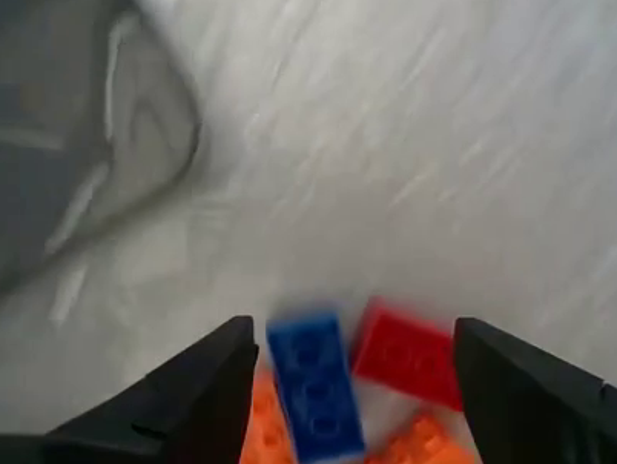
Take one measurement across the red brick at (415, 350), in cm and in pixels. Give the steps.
Real span: about 3.2 cm
Edges: (401, 392), (426, 321)
Span in pixels = sqrt((426 - 401)^2 + (392 - 321)^2) = 75 px
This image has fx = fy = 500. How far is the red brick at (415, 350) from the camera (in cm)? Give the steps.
Depth = focal length * real span / span in pixels = 500 * 3.2 / 75 = 21.3 cm
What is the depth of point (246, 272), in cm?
22.8
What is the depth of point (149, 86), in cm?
21.3
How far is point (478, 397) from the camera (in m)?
0.092
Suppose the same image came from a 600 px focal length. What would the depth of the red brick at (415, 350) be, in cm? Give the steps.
Depth = focal length * real span / span in pixels = 600 * 3.2 / 75 = 25.6 cm
